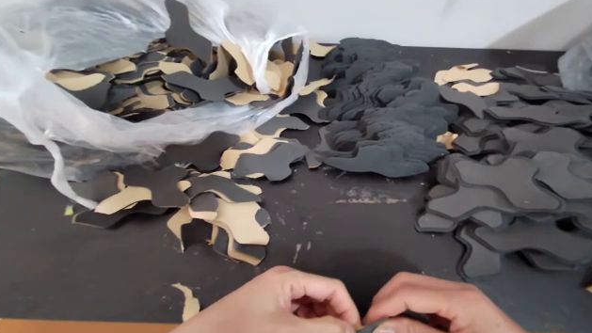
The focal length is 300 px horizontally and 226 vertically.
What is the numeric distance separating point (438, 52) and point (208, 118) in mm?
416

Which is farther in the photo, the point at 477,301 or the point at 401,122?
the point at 401,122

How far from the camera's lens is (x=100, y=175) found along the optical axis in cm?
35.3

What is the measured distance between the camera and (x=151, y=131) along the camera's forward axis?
315 mm

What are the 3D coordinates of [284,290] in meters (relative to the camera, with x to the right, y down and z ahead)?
(-0.007, 0.115, 0.215)

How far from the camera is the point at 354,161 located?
0.329m

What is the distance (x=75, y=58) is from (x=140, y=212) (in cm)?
20.5

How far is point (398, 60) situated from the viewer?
39.8cm

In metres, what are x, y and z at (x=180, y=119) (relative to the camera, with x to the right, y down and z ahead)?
(-0.126, -0.070, 0.344)

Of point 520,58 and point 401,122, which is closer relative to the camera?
point 401,122

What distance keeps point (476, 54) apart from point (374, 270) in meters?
0.503

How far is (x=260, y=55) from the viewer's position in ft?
1.099

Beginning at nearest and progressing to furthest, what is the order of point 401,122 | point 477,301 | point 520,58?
point 477,301
point 401,122
point 520,58

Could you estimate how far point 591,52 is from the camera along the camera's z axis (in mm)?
386

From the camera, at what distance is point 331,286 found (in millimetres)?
223

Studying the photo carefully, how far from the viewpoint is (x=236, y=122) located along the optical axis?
0.390 m

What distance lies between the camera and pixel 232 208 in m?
0.313

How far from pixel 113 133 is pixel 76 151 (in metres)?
0.068

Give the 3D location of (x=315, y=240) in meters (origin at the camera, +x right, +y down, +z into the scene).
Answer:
(0.022, 0.102, 0.315)

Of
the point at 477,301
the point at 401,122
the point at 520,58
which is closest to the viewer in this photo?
the point at 477,301

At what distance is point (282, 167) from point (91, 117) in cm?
18.9

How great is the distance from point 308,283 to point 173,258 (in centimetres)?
15.8

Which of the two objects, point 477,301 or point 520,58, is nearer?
point 477,301
